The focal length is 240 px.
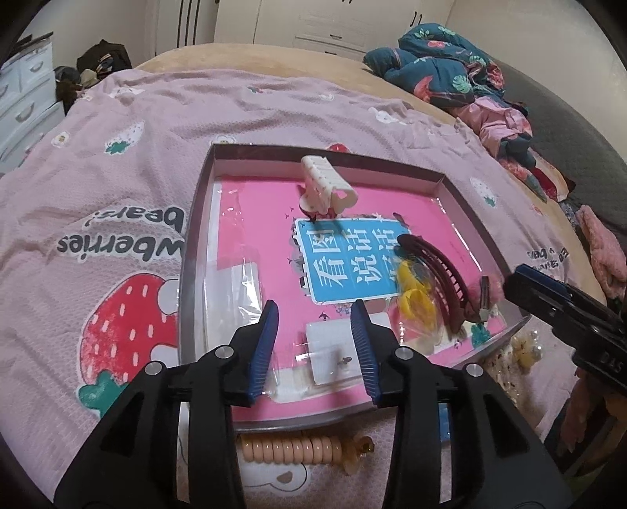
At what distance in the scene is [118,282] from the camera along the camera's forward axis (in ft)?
0.445

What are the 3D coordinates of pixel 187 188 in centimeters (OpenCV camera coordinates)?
(-11.7, -5.7, 19.7)

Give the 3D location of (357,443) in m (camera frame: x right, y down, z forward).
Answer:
(0.025, 0.112, 0.104)

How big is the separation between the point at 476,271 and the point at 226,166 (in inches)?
11.85

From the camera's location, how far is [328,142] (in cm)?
31.5

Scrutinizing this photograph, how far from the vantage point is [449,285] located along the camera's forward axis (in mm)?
184

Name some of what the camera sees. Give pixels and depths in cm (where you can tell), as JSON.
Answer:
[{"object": "shallow box tray", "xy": [188, 274], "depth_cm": 12.7}, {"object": "peach coil hair tie", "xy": [298, 446]}, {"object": "dark red curved hair clip", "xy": [443, 282], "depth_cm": 18.8}]

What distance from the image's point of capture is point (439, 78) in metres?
0.799

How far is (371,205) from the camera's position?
0.844ft

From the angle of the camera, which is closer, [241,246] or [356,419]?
[356,419]

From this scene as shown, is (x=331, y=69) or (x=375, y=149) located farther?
(x=331, y=69)

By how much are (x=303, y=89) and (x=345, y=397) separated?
21.05 inches

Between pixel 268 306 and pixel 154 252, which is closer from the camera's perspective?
pixel 268 306

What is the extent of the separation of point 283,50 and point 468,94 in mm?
964

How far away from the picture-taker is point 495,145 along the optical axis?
632mm

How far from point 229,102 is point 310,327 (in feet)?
1.209

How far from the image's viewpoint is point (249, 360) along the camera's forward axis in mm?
75

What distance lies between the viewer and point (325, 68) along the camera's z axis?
78.0 centimetres
